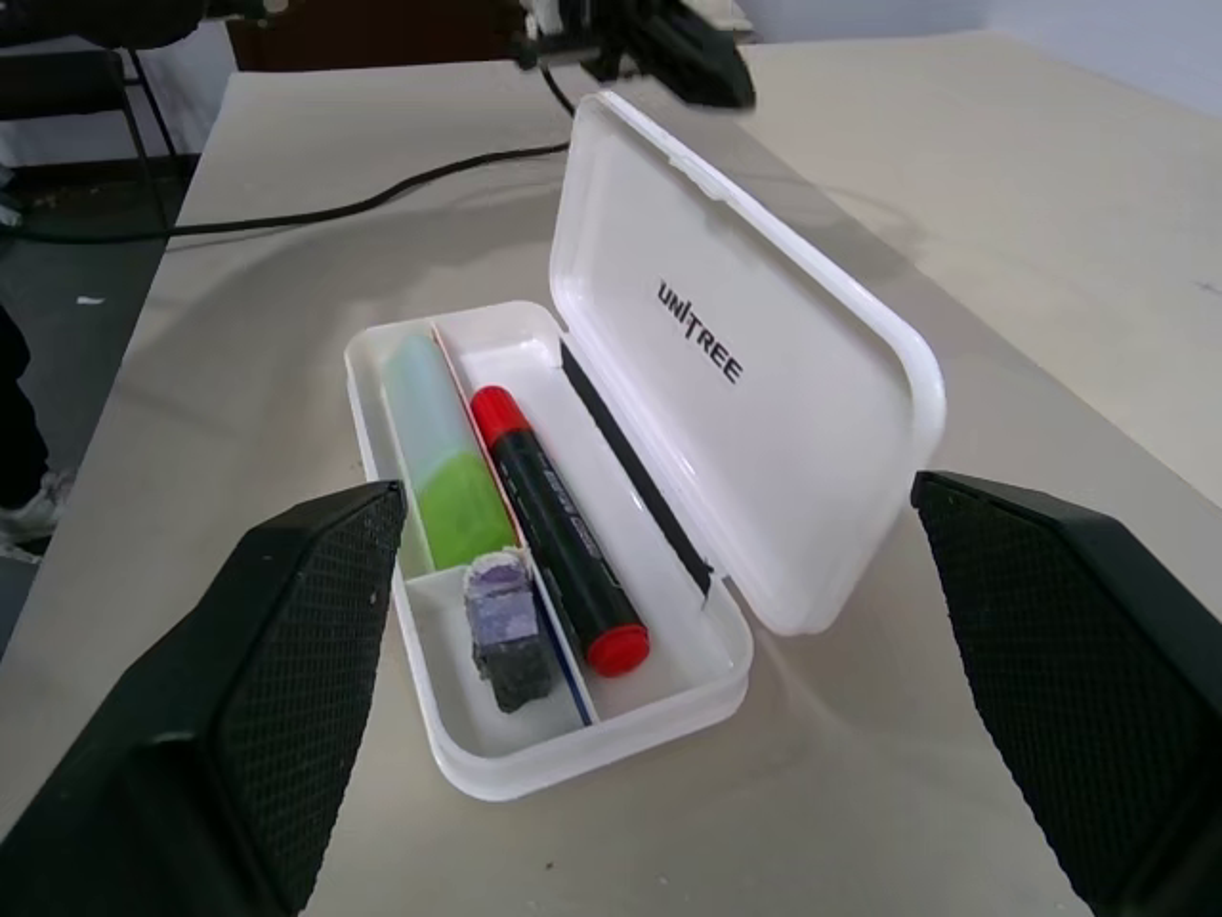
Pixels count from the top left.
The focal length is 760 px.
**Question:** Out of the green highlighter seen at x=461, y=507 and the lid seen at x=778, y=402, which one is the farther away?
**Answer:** The green highlighter.

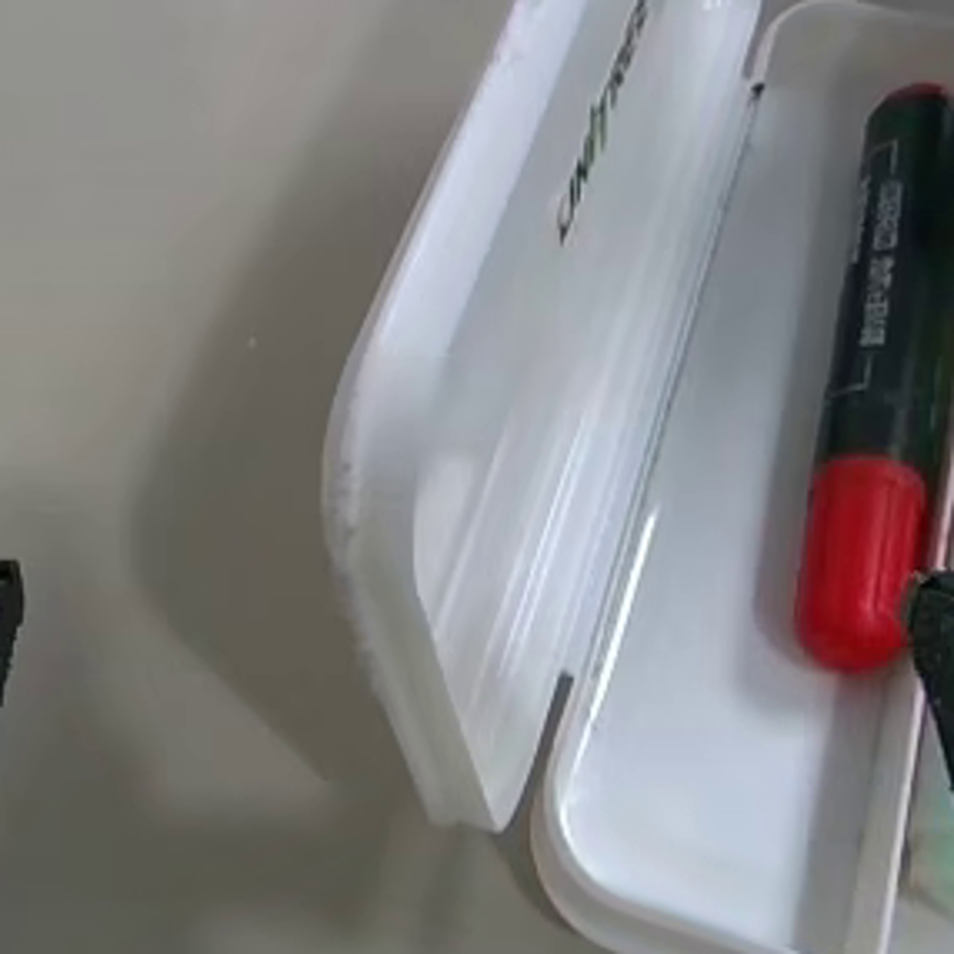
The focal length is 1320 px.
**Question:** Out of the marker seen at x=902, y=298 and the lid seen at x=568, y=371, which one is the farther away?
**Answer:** The marker.

